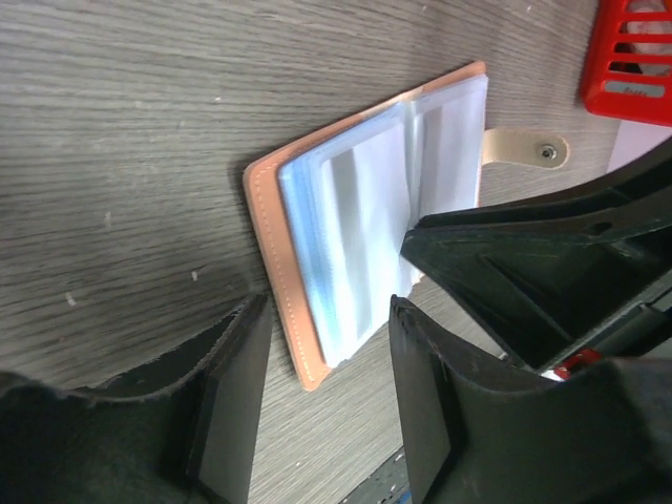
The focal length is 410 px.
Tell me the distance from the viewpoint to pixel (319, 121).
5.9 inches

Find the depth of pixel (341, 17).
5.6 inches

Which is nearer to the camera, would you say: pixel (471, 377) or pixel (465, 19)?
Pixel (471, 377)

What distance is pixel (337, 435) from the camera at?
8.8 inches

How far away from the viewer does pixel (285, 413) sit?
7.2 inches

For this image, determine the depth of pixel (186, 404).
2.6 inches

